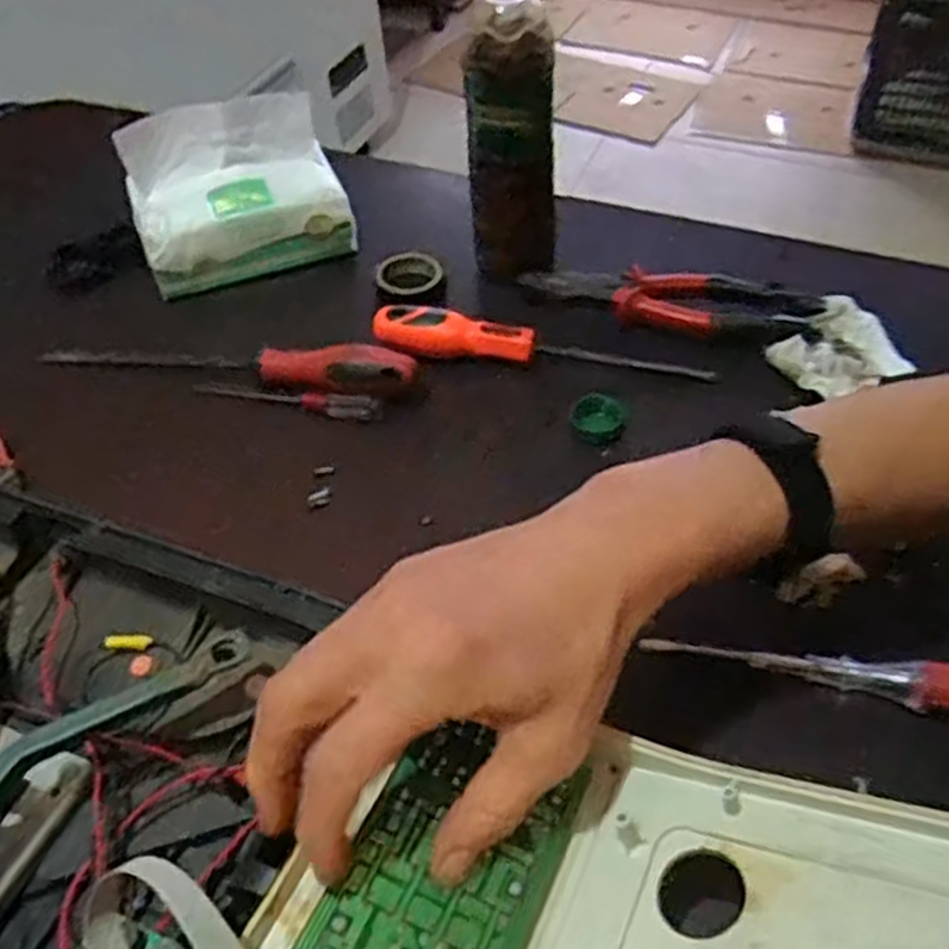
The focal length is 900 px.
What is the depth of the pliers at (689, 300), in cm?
61.7
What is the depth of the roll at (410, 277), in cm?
64.9
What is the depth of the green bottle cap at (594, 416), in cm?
55.3
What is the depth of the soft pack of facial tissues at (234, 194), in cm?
63.8
